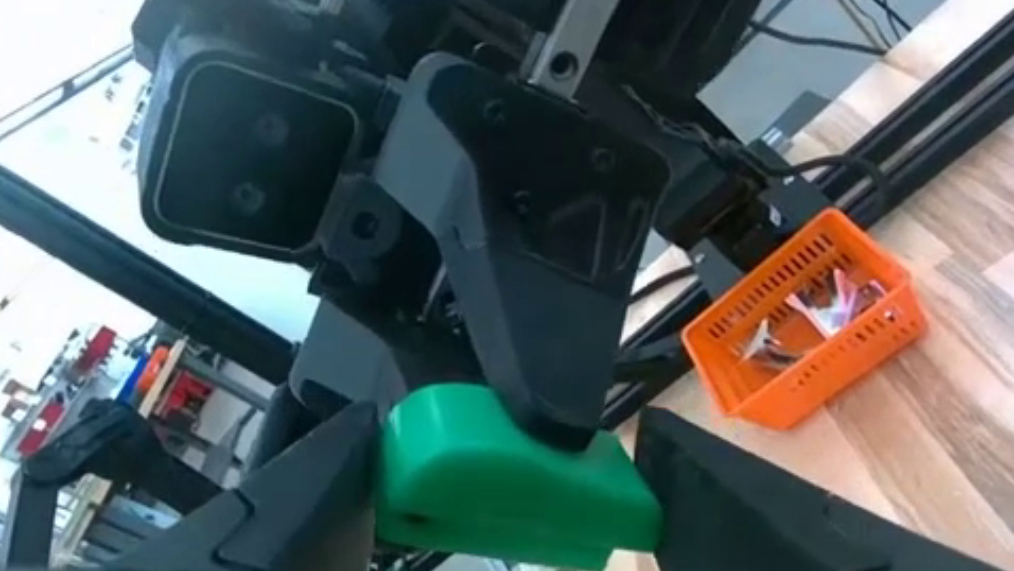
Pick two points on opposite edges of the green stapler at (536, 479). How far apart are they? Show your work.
Physical size ≈ 3.8 cm
Endpoints: (382, 457), (655, 496)
Apparent size = sqrt((655 - 382)^2 + (496 - 457)^2) = 276 px
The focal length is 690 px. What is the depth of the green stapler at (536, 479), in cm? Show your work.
Depth = focal length * physical size / apparent size = 690 * 3.8 / 276 = 9.5 cm
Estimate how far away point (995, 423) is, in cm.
40.2
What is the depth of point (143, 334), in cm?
413.4
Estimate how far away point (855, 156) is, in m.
0.582
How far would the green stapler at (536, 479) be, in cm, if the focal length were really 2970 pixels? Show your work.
Depth = focal length * physical size / apparent size = 2970 * 3.8 / 276 = 40.9 cm
